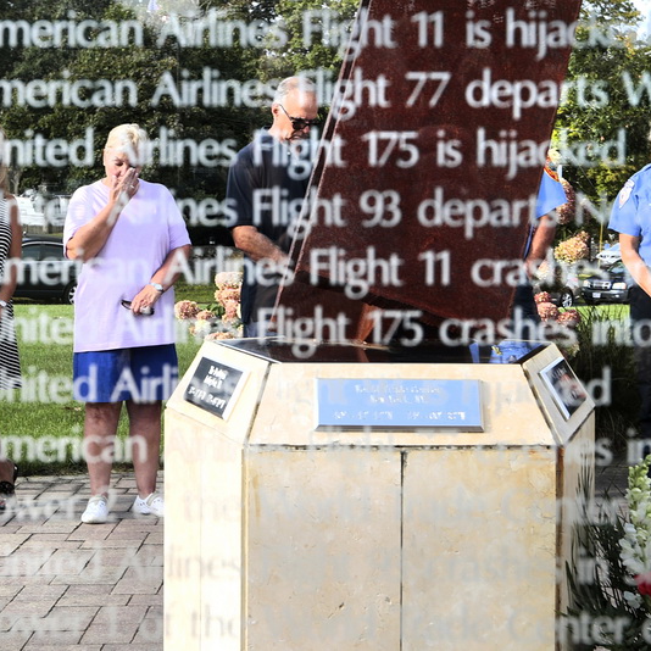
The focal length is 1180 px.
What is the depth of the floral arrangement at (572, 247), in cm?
730.5
